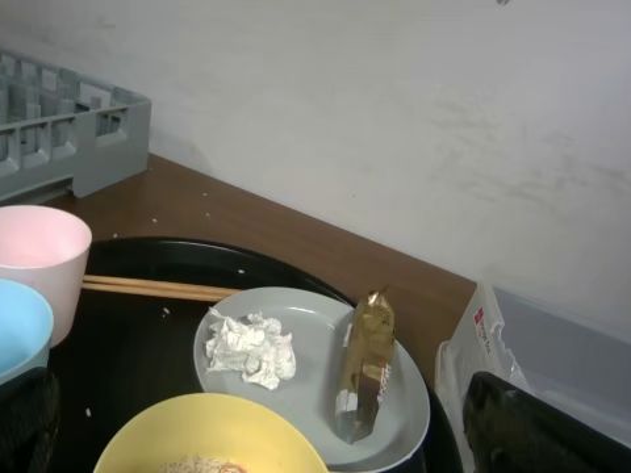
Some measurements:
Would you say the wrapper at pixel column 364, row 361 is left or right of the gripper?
right

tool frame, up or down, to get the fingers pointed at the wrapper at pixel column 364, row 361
down

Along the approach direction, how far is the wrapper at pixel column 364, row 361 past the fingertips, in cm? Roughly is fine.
18 cm

